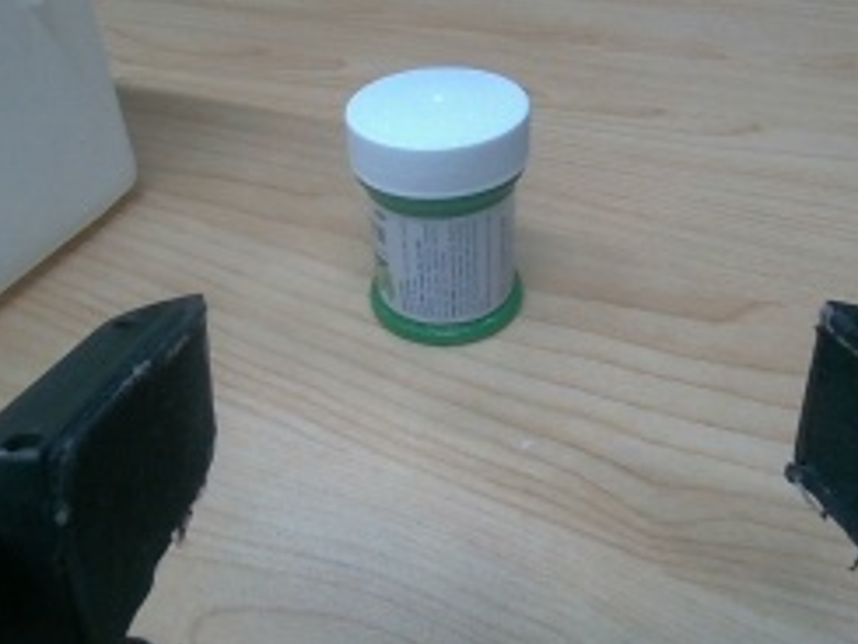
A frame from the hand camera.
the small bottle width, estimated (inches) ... 1.2
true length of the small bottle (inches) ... 2.6
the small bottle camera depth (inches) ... 6.3
